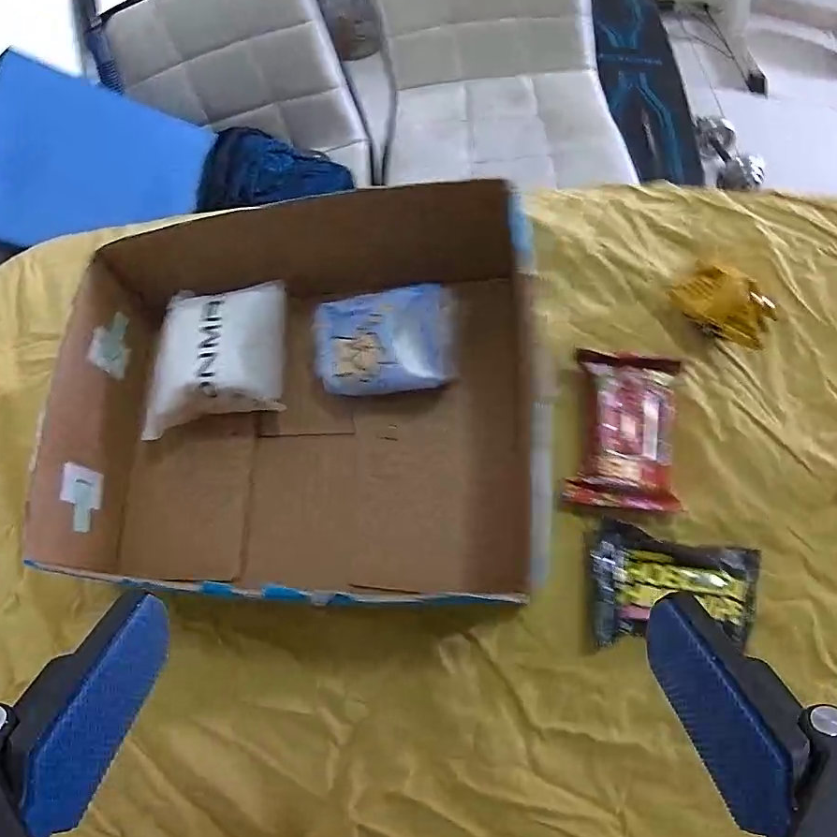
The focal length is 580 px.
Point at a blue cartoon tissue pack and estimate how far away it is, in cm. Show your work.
Location: (391, 341)
Opposite edges: (380, 292), (390, 392)
Apparent size = √((390 - 380)² + (392 - 292)²) = 100 px
True size ≈ 6.9 cm
Depth = focal length · true size / apparent size = 580 · 6.9 / 100 = 40.0 cm
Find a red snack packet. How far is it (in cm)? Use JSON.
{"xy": [625, 467], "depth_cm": 36.2}
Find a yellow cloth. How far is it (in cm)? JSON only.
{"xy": [324, 785], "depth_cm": 34.4}
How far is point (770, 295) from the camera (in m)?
0.397
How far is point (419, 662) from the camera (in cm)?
36.1
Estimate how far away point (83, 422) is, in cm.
40.1
